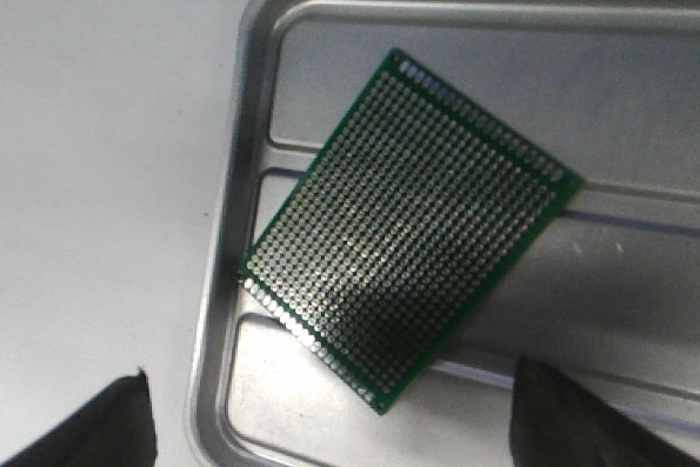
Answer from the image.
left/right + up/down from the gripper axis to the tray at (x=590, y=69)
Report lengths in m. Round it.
The gripper should go 0.06 m to the right and 0.06 m up.
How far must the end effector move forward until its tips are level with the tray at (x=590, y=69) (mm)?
About 50 mm along the axis.
